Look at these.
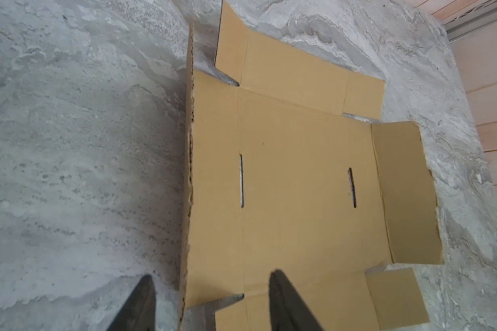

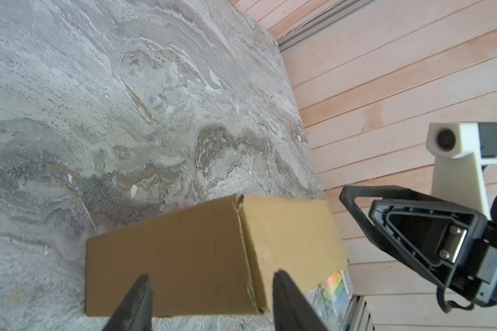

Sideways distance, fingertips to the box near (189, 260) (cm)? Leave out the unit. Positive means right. -1.2
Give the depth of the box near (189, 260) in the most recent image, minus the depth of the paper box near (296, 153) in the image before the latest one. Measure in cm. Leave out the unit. -11.0
